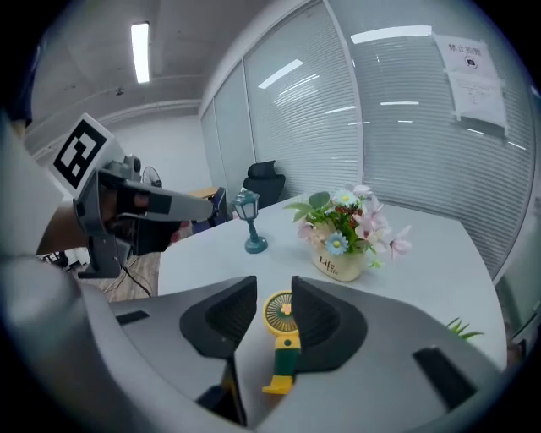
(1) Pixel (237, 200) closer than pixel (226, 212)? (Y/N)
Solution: Y
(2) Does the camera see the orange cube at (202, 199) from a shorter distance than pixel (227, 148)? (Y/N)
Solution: I can't answer that: there isn't an orange cube in the photo.
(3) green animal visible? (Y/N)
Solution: N
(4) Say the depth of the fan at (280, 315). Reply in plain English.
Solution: It's 165 mm away.
